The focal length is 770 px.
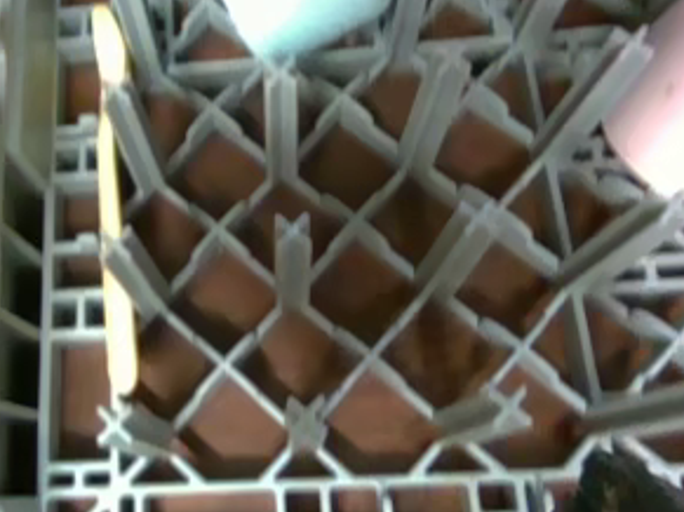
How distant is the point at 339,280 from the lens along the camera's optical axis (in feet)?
1.03

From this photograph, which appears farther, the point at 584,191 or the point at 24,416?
the point at 584,191

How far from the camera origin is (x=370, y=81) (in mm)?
330

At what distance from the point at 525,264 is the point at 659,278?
0.05 metres

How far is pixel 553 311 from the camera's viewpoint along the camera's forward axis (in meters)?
0.30

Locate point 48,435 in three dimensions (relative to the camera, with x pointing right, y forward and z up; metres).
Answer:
(-0.112, 0.278, -0.069)

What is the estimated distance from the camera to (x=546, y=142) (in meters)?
0.32

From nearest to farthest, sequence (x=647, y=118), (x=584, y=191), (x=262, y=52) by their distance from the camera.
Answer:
1. (x=262, y=52)
2. (x=647, y=118)
3. (x=584, y=191)

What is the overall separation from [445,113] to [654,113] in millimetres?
73

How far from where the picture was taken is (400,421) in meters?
0.30

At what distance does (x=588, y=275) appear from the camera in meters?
0.30

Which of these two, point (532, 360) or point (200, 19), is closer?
point (532, 360)

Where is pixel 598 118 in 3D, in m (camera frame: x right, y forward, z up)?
(0.086, 0.288, 0.048)

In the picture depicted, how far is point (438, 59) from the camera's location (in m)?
0.25

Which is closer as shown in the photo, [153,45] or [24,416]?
[24,416]

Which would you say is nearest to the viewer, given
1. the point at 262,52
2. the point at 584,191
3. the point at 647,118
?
the point at 262,52

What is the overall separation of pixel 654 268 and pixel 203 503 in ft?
0.62

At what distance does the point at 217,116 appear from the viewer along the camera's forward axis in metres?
0.31

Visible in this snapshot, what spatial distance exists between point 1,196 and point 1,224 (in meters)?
0.01

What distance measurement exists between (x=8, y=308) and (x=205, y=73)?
13.2 centimetres

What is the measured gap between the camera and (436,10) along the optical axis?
1.115ft

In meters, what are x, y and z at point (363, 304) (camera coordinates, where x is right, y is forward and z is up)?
(0.007, 0.314, -0.019)

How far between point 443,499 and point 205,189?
0.505 feet
